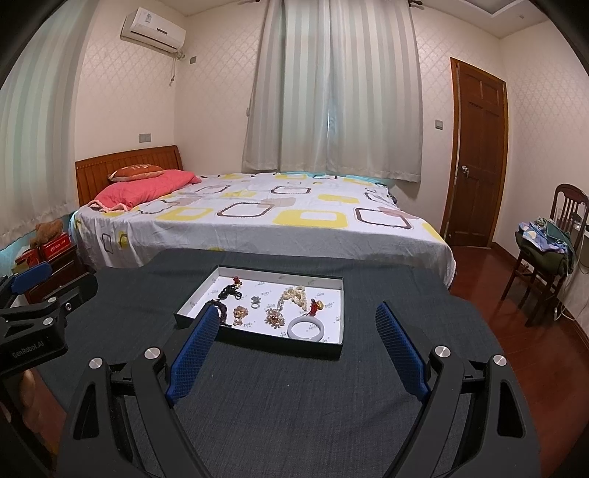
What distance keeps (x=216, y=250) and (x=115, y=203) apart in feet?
3.05

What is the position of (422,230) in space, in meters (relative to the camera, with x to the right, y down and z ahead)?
(0.458, -0.059, 0.738)

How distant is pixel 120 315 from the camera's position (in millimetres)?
392

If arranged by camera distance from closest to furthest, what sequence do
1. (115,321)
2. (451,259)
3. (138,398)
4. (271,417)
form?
(138,398) → (271,417) → (115,321) → (451,259)

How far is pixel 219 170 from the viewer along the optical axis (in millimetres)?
2133

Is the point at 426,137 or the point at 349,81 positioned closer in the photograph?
the point at 349,81

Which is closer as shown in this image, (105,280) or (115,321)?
(115,321)

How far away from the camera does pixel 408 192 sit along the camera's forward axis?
75.83 inches

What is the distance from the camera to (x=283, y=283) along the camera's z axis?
54.7 centimetres

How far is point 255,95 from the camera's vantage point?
1.71m

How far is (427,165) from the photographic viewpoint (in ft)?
5.86

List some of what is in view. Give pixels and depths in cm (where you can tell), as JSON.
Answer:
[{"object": "white floor", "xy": [331, 285], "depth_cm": 52.7}, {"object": "white bangle", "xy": [306, 328]}, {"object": "wooden door", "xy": [479, 165], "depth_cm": 162.2}, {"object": "bed", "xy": [257, 220], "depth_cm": 79.4}, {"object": "pale bead necklace", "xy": [294, 294]}, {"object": "dark table", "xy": [294, 397], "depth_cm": 27.9}]

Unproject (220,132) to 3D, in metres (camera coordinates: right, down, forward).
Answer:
(-0.772, -1.145, 1.978)

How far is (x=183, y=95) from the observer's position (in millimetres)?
1810

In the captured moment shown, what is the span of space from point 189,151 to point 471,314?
2598 millimetres

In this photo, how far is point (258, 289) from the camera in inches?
20.76

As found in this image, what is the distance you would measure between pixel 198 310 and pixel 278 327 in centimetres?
18.1

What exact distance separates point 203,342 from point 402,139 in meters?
2.12
